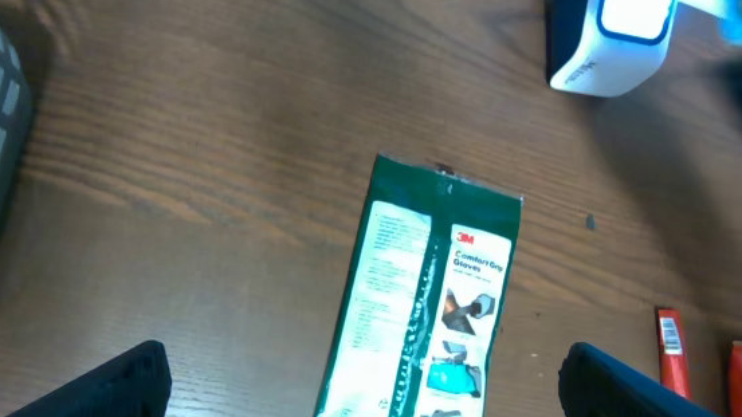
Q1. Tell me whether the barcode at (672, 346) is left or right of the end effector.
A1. Right.

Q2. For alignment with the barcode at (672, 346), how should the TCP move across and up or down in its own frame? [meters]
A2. Right by 0.292 metres, down by 0.220 metres.

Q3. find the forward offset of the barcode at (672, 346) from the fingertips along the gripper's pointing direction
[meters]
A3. Roughly 0.239 metres.

